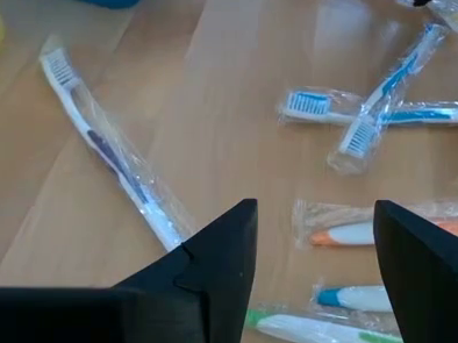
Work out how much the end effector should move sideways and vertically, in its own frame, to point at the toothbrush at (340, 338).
Right by 0.8 in, down by 3.7 in
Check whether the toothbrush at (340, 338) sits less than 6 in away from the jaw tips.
Yes
